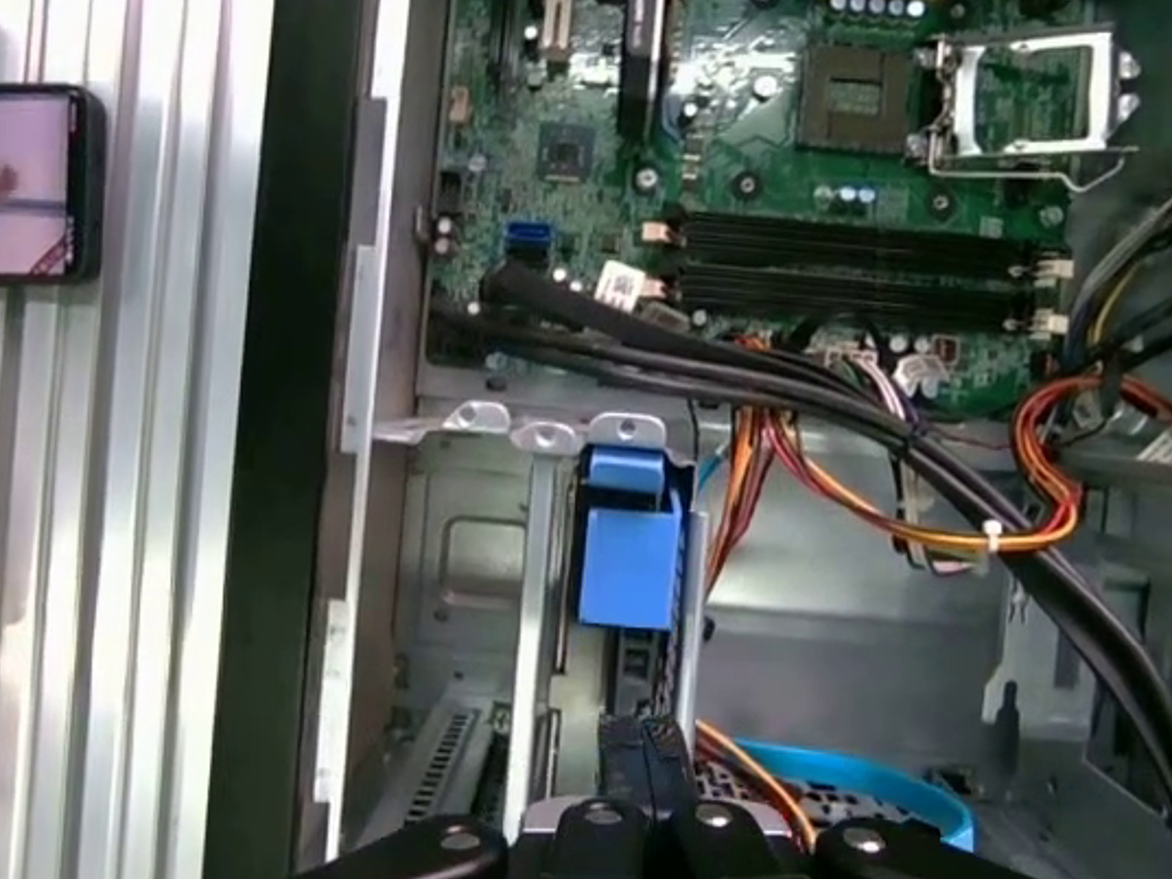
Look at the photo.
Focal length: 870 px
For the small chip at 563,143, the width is two centimetres.
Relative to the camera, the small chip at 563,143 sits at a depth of thirty-four centimetres.
